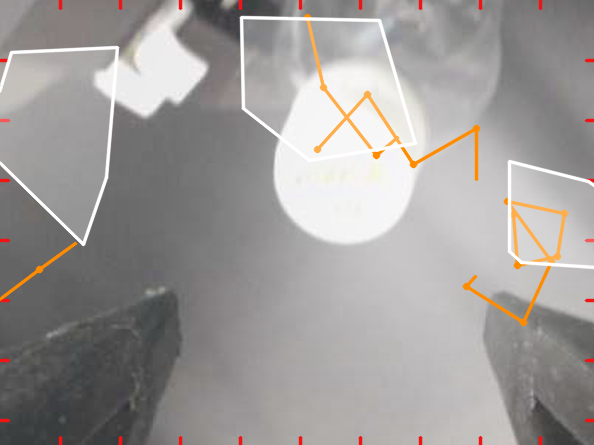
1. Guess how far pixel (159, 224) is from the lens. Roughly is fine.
About 18 in
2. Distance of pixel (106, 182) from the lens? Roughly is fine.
About 17 in
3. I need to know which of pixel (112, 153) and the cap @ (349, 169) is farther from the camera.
Pixel (112, 153)
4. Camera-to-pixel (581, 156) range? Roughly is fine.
About 15 in
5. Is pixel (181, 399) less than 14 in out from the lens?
Nope
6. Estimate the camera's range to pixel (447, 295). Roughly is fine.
About 17 in
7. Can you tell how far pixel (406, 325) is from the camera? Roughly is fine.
About 17 in
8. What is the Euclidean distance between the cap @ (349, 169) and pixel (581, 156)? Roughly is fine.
About 8 in
